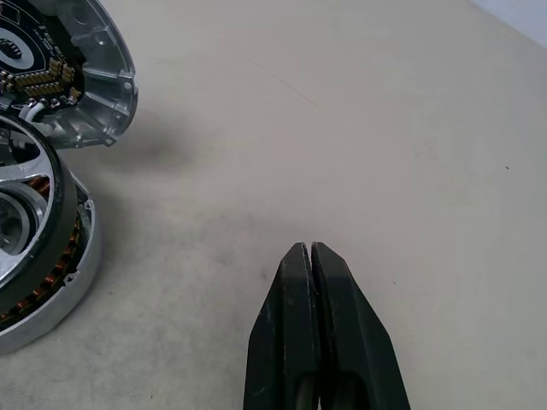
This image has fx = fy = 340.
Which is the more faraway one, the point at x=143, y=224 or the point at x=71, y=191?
the point at x=143, y=224
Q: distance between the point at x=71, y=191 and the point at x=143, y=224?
49 millimetres
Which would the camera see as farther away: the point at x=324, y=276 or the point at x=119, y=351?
the point at x=119, y=351
